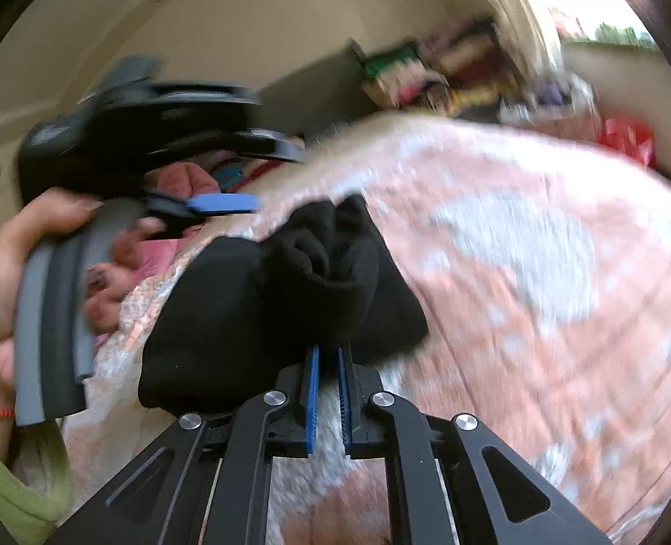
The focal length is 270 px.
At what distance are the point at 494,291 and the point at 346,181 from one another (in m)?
0.396

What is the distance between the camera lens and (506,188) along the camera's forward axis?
0.204 metres

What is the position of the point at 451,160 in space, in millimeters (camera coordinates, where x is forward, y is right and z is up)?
(317, 156, 150)

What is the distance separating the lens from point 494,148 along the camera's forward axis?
291 mm

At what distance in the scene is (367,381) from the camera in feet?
0.294

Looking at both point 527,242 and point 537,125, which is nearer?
point 527,242

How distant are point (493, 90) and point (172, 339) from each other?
1755mm

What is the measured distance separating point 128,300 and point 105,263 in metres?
0.669

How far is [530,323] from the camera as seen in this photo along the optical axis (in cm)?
10.4

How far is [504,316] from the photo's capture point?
0.376 ft

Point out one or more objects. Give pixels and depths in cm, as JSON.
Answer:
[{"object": "quilt", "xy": [529, 298], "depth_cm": 11.4}, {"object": "black garment", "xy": [286, 298], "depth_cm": 12.2}]

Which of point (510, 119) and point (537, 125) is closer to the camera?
point (537, 125)

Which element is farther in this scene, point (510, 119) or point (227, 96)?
point (510, 119)

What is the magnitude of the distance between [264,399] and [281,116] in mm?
2085

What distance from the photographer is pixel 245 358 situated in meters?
0.136

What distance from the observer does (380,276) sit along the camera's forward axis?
141 millimetres

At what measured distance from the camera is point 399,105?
1.302m

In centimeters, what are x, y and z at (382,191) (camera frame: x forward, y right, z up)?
(33.8, 6.1, 10.6)
